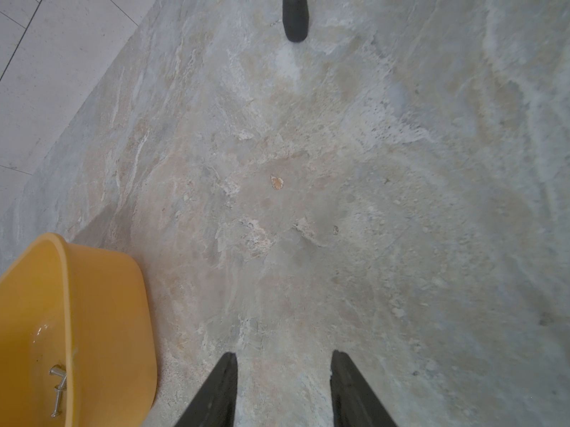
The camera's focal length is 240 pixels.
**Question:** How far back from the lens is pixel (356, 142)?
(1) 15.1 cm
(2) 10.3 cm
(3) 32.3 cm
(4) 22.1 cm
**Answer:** (1) 15.1 cm

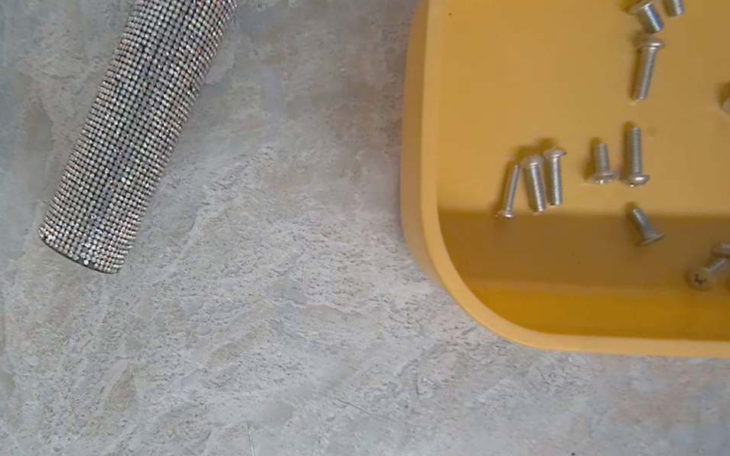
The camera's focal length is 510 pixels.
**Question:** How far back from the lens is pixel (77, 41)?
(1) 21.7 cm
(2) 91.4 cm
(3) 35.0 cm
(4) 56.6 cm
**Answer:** (1) 21.7 cm

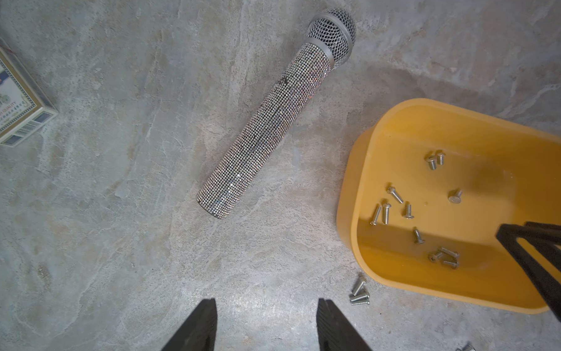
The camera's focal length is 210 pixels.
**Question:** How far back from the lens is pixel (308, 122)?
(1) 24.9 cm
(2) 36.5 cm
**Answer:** (1) 24.9 cm

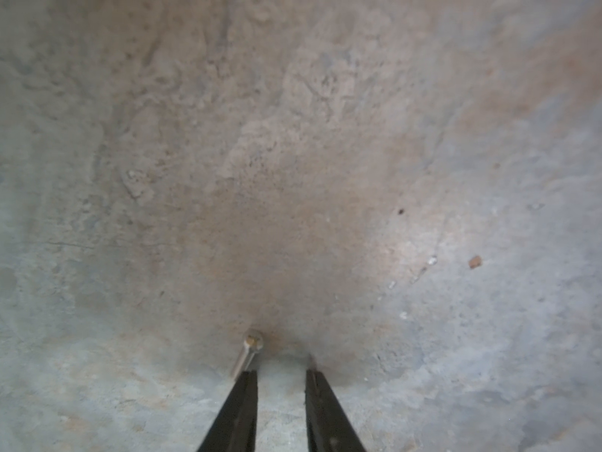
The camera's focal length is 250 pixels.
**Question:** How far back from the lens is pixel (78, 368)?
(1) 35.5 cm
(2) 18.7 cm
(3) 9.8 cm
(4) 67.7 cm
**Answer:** (3) 9.8 cm

